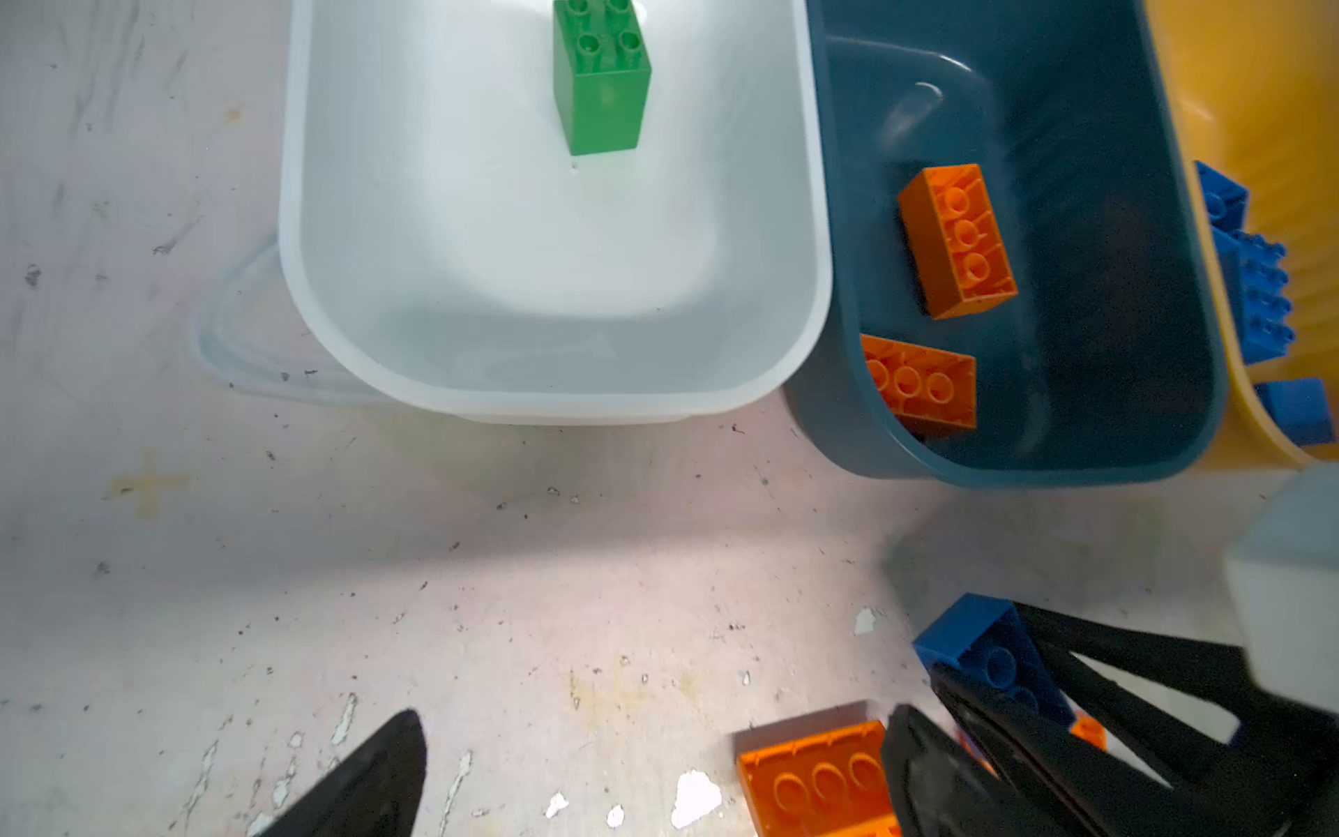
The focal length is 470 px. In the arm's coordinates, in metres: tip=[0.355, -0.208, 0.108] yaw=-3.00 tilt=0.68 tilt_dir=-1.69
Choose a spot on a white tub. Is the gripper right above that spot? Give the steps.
White tub: at (513, 280)
Spot straight below the gripper: (595, 638)
Gap right in the picture ~ -0.039 m
Gap up in the picture ~ 0.139 m
Picture right, in the arm's axes = (cos(yaw), sin(yaw)) = (cos(-3.00), sin(-3.00)) = (-0.990, -0.141)
Picture up, in the arm's axes = (-sin(yaw), cos(yaw)) = (0.141, -0.990)
Move = gap right * picture right + gap up * picture up = -0.039 * (-0.990, -0.141) + 0.139 * (0.141, -0.990) = (0.058, -0.132) m
Goal = tip + move = (0.355, -0.208) + (0.058, -0.132) = (0.413, -0.340) m
Distance to move = sqrt(0.058**2 + (-0.132)**2) = 0.144 m
Lined up (within 0.02 m)? 0.144 >= 0.02, so no
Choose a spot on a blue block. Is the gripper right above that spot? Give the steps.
Blue block: at (978, 640)
Spot straight below the gripper: (595, 638)
Gap right in the picture ~ 0.122 m
Gap up in the picture ~ 0.004 m
Picture right, in the arm's axes = (cos(yaw), sin(yaw)) = (cos(-3.00), sin(-3.00)) = (-0.990, -0.141)
Picture up, in the arm's axes = (-sin(yaw), cos(yaw)) = (0.141, -0.990)
Move = gap right * picture right + gap up * picture up = 0.122 * (-0.990, -0.141) + 0.004 * (0.141, -0.990) = (-0.120, -0.021) m
Goal = tip + move = (0.355, -0.208) + (-0.120, -0.021) = (0.235, -0.229) m
Distance to move = sqrt((-0.120)**2 + (-0.021)**2) = 0.122 m
Lined up (within 0.02 m)? 0.122 >= 0.02, so no
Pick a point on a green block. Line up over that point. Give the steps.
Green block: at (602, 62)
Spot straight below the gripper: (595, 638)
Gap right in the picture ~ -0.006 m
Gap up in the picture ~ 0.205 m
Picture right, in the arm's axes = (cos(yaw), sin(yaw)) = (cos(-3.00), sin(-3.00)) = (-0.990, -0.141)
Picture up, in the arm's axes = (-sin(yaw), cos(yaw)) = (0.141, -0.990)
Move = gap right * picture right + gap up * picture up = -0.006 * (-0.990, -0.141) + 0.205 * (0.141, -0.990) = (0.035, -0.202) m
Goal = tip + move = (0.355, -0.208) + (0.035, -0.202) = (0.390, -0.410) m
Distance to move = sqrt(0.035**2 + (-0.202)**2) = 0.205 m
Already lined up (within 0.02 m)? 0.205 >= 0.02, so no
